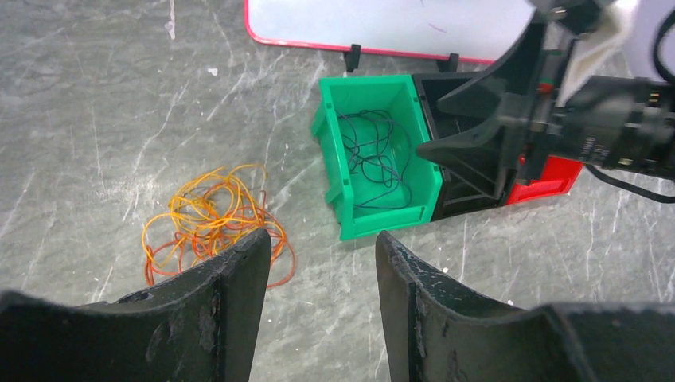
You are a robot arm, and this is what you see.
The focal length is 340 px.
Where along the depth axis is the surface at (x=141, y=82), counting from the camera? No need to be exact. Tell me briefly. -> 0.41 m.
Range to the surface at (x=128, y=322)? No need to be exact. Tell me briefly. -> Around 0.05 m.
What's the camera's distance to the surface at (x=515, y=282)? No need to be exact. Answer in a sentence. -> I'd estimate 0.48 m.
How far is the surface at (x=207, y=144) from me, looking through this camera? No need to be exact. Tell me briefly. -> Roughly 0.41 m.
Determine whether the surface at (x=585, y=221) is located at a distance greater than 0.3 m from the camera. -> Yes.
